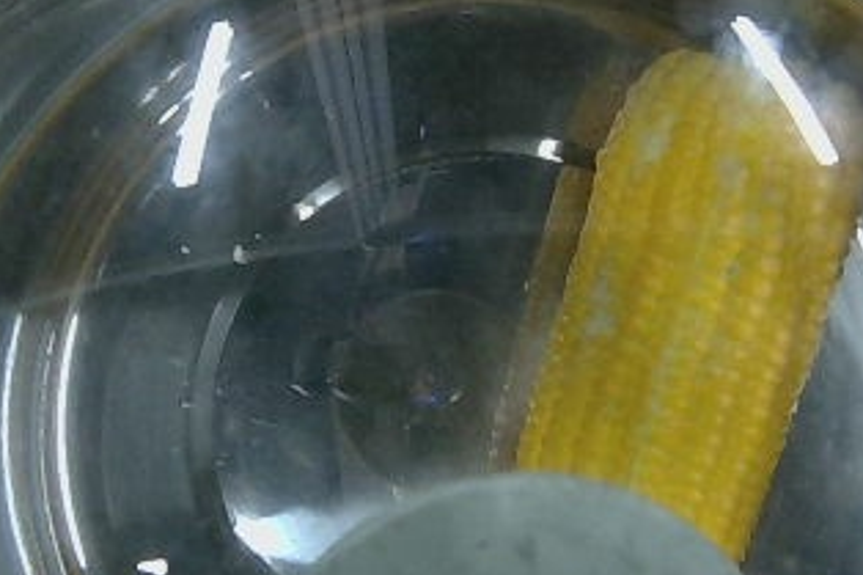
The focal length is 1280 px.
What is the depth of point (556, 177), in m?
0.284
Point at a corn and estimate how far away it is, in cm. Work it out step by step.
Pixel: (721, 218)
Edge pixels: (572, 257), (819, 334)
Size in the image = sqrt((819 - 572)^2 + (334 - 257)^2) = 259 px
Actual size ≈ 4.9 cm
Distance from the camera = focal length * actual size / size in the image = 1280 * 4.9 / 259 = 24.2 cm
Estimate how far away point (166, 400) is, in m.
0.279
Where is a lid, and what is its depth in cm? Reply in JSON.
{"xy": [177, 265], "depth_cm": 26.8}
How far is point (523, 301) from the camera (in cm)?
29.8
